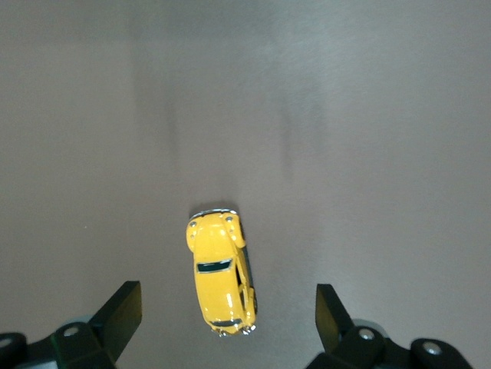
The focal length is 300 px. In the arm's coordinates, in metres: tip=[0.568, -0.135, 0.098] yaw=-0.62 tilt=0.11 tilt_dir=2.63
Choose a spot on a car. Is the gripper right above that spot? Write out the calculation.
Car: at (222, 277)
Spot straight below the gripper: (249, 246)
Error right in the image ≈ -0.020 m
Error up in the image ≈ -0.018 m
Image right, in the arm's axes = (cos(yaw), sin(yaw)) = (cos(-0.62), sin(-0.62)) = (0.814, -0.581)
Image up, in the arm's axes = (-sin(yaw), cos(yaw)) = (0.581, 0.814)
Move = error right · image right + error up · image up = -0.020 · (0.814, -0.581) + (-0.018) · (0.581, 0.814) = (-0.027, -0.003) m
Target = tip + move = (0.568, -0.135) + (-0.027, -0.003) = (0.541, -0.138) m
Length of the move = √((-0.027)² + (-0.003)²) = 0.027 m
Lined up (within 0.02 m)? 0.027 ≥ 0.02, so no
